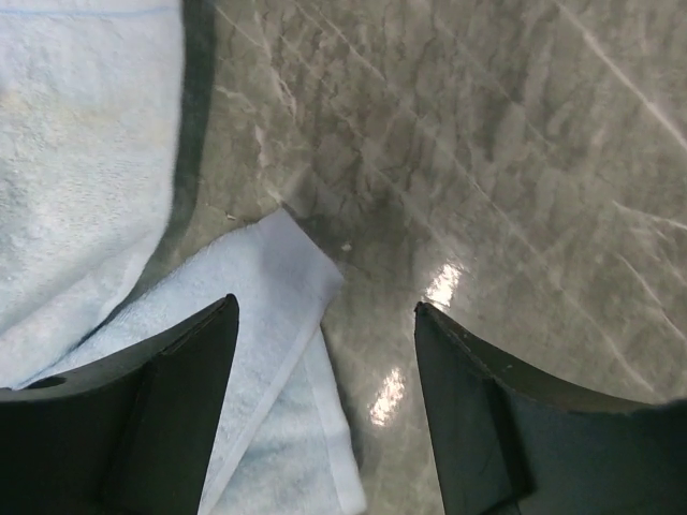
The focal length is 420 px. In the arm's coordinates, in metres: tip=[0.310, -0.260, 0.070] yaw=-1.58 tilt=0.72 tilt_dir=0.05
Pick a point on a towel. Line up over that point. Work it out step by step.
Towel: at (282, 455)
Spot straight below the gripper: (336, 277)
Error right in the picture ≈ -0.023 m
Error up in the picture ≈ -0.084 m
Picture right, in the arm's axes = (cos(yaw), sin(yaw)) = (cos(-1.58), sin(-1.58)) = (-0.009, -1.000)
Picture up, in the arm's axes = (-sin(yaw), cos(yaw)) = (1.000, -0.009)
Move = error right · picture right + error up · picture up = -0.023 · (-0.009, -1.000) + (-0.084) · (1.000, -0.009) = (-0.084, 0.024) m
Target = tip + move = (0.310, -0.260) + (-0.084, 0.024) = (0.226, -0.236) m
Length of the move = √((-0.084)² + 0.024²) = 0.087 m
Lined up before moving (within 0.02 m)? 0.087 ≥ 0.02, so no
